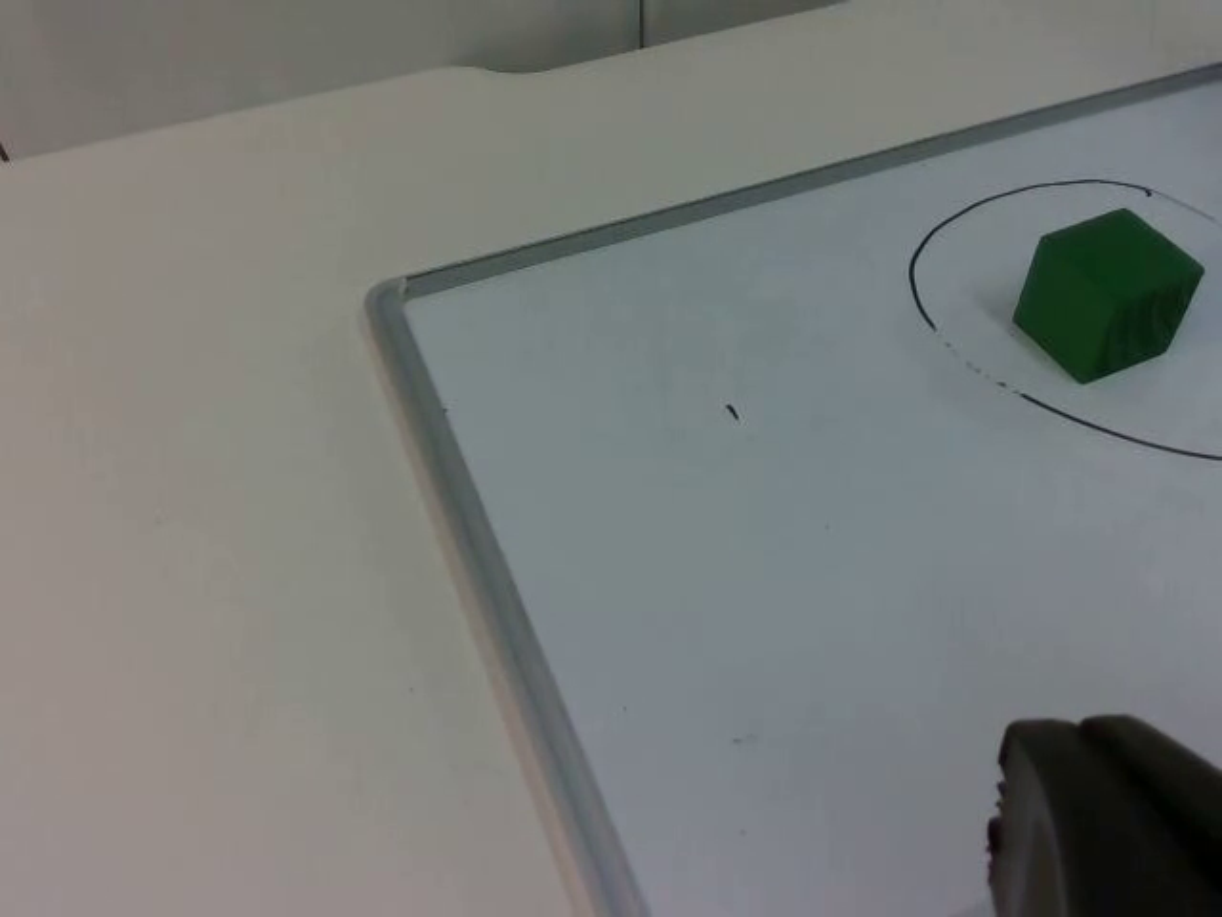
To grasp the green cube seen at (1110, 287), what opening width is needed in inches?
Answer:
Approximately 3.0 inches.
